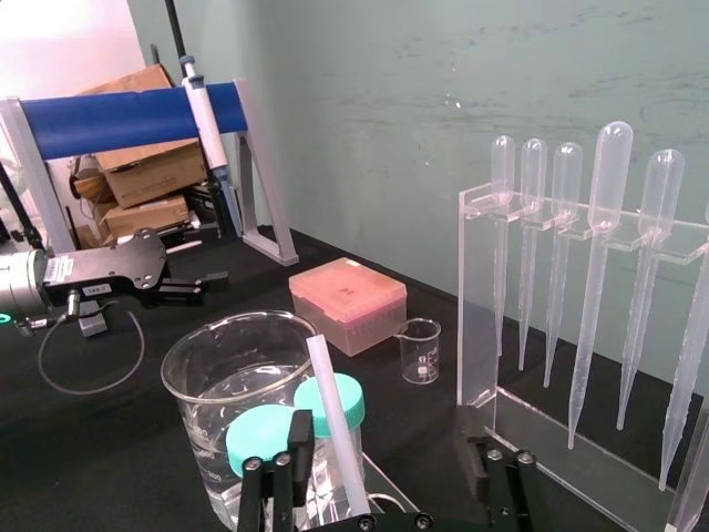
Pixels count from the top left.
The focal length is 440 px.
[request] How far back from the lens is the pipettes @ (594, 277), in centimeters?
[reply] 23.0
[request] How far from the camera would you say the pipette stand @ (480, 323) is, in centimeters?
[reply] 31.9
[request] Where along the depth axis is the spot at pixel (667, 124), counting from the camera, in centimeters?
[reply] 52.9
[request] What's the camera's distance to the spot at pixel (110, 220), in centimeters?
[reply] 167.3
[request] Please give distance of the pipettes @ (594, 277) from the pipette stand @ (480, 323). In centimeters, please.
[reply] 10.2
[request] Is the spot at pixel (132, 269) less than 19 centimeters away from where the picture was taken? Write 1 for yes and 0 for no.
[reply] 0
